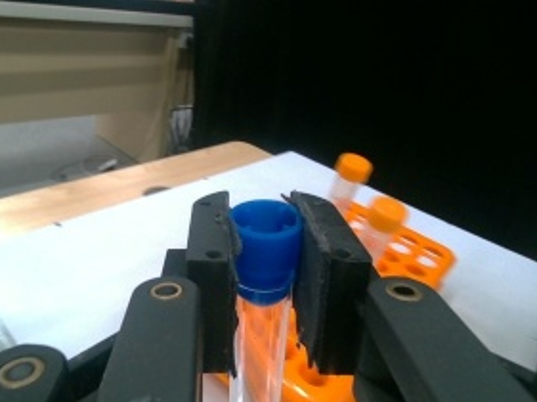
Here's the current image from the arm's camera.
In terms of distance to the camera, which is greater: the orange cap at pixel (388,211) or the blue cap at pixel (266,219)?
the orange cap
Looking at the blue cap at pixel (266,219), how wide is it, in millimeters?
13 mm
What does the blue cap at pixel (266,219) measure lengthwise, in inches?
1.0 in
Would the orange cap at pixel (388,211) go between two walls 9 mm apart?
no
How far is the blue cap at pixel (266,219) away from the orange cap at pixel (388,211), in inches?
5.7 in
